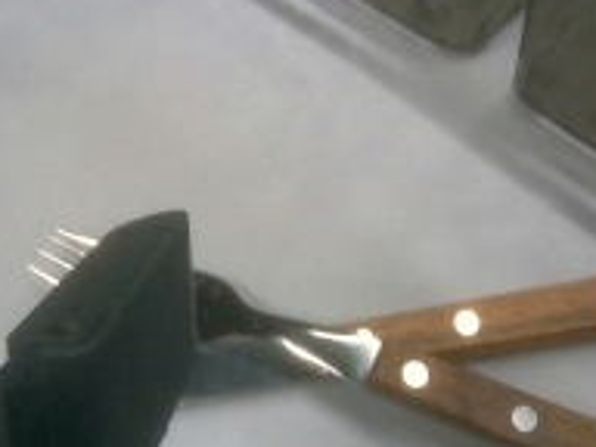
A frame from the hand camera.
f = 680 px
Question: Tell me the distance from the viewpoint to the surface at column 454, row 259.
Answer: About 195 millimetres

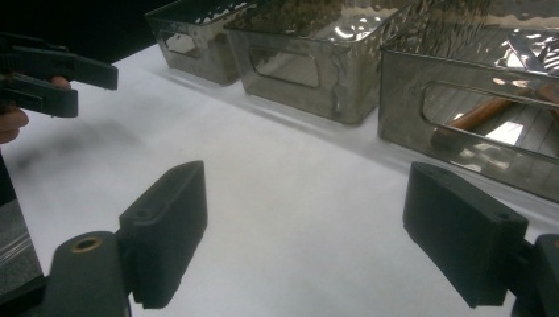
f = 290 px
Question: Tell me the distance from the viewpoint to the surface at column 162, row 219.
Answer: About 66 millimetres

